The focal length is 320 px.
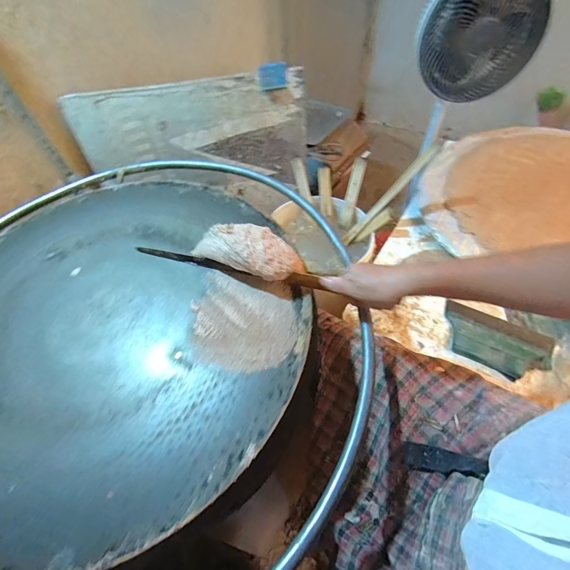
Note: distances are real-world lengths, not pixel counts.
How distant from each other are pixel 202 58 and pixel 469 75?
2.691 ft

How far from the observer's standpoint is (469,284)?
15.20 inches

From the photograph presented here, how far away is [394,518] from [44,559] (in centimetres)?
42.2

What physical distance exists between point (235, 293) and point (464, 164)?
800 mm

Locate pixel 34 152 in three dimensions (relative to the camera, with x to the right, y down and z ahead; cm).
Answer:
(-61.1, -32.3, 79.0)

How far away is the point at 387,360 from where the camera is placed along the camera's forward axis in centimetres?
53.0

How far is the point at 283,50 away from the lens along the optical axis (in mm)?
1468

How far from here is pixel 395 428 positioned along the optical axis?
18.89 inches

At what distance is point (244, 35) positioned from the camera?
1.189 metres

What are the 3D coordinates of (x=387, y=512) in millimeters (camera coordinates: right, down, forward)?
(146, 323, 459)

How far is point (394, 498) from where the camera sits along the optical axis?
1.514 ft

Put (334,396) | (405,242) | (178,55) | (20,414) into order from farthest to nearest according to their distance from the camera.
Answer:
1. (178,55)
2. (405,242)
3. (334,396)
4. (20,414)

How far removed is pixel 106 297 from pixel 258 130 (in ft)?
2.088

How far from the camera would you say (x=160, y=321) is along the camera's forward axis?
0.490m

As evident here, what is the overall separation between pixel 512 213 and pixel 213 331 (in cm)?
77.2

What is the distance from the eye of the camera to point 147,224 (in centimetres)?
62.3

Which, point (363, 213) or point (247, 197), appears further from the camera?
point (247, 197)

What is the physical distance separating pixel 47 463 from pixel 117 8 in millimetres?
1048

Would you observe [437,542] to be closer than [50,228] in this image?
Yes

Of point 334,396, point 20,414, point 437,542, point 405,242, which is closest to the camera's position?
point 437,542

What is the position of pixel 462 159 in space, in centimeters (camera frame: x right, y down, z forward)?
(51.6, -36.5, 93.9)

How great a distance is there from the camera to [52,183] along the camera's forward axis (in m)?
0.841
